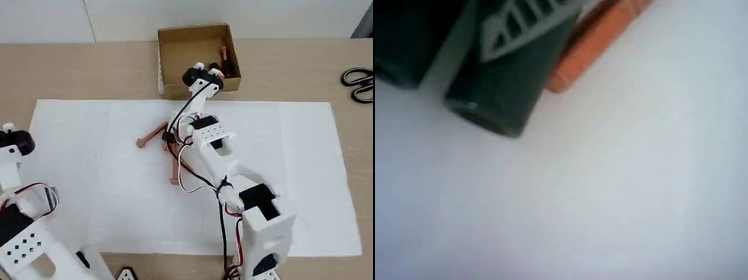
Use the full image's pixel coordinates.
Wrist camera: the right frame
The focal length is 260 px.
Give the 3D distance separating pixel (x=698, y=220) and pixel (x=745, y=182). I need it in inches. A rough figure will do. 1 in.
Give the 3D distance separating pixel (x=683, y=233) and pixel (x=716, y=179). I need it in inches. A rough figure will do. 1 in.
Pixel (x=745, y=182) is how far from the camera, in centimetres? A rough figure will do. 11 cm.
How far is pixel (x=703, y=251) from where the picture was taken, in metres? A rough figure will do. 0.12 m.
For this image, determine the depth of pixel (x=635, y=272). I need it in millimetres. 132 mm.
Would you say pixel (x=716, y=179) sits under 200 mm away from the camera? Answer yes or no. Yes.
